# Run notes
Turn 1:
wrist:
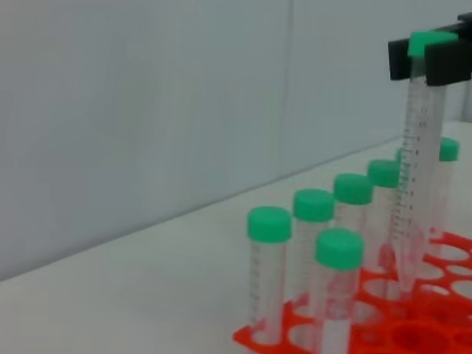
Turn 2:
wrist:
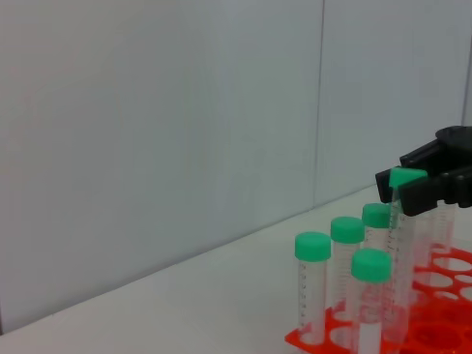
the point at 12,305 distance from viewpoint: 463 mm
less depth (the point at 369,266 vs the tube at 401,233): the point at 369,266
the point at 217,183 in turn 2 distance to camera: 592 mm
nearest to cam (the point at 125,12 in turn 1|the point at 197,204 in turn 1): the point at 125,12 in turn 1
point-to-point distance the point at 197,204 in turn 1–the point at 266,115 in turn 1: 109 mm
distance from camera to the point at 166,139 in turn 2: 533 mm
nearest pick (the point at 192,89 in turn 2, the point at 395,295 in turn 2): the point at 395,295 in turn 2
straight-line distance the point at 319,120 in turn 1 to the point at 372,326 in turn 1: 385 mm
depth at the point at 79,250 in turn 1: 563 mm
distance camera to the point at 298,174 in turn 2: 682 mm
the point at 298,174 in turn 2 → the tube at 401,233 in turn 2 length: 324 mm
